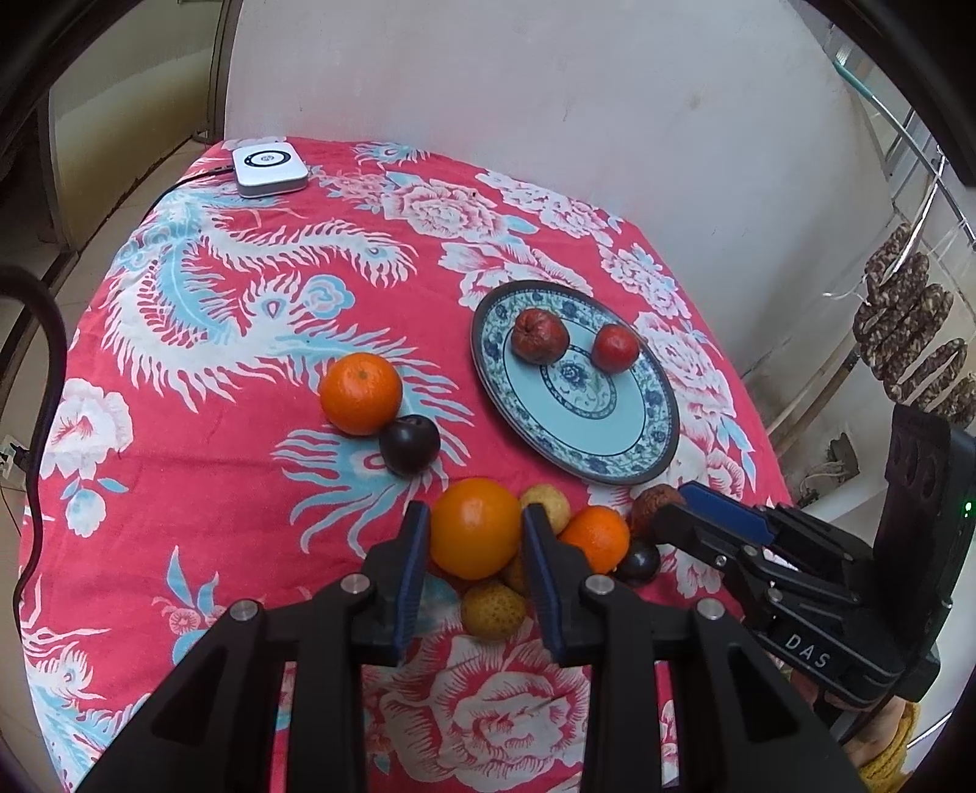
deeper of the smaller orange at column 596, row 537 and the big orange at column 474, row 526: smaller orange
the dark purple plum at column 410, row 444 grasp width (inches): 1.0
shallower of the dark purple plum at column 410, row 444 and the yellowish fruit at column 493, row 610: yellowish fruit
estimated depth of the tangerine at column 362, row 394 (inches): 5.5
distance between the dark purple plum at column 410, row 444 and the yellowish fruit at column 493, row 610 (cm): 7.0
